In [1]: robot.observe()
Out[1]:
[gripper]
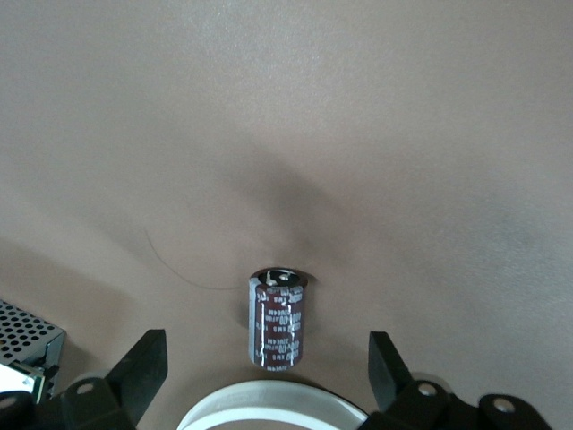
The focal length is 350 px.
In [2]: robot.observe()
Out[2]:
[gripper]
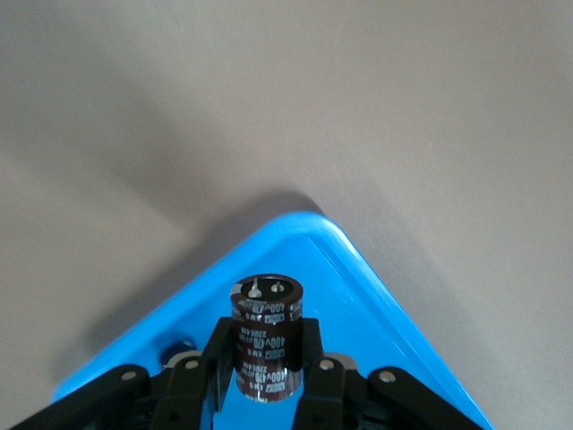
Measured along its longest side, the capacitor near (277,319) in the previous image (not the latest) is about 53 mm.
